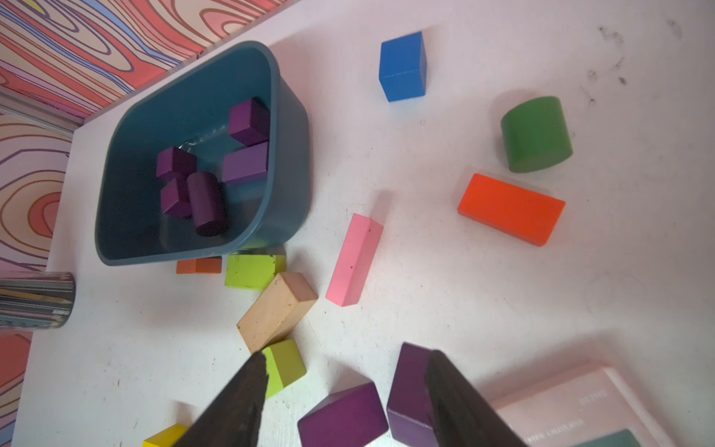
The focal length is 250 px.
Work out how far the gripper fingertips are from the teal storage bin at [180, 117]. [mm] Distance is 318 millimetres.
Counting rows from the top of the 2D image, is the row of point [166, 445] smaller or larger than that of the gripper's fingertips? The row number is larger for point [166, 445].
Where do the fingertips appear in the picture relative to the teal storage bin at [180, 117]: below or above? The fingertips appear below the teal storage bin at [180, 117] in the picture.
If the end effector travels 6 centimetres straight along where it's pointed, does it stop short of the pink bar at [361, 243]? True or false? true
